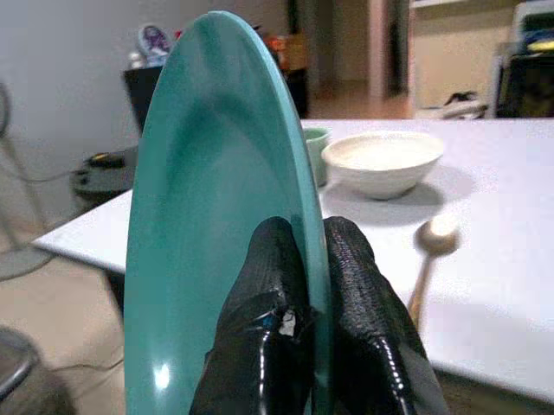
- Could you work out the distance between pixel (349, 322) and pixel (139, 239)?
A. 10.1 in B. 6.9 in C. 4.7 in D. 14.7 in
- B
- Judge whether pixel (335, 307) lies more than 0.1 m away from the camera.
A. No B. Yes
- A
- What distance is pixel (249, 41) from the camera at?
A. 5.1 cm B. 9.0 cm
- B
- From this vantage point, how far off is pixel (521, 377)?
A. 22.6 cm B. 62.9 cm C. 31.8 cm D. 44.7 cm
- A
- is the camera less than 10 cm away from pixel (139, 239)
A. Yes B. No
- B
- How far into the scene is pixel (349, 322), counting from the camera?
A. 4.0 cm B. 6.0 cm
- B
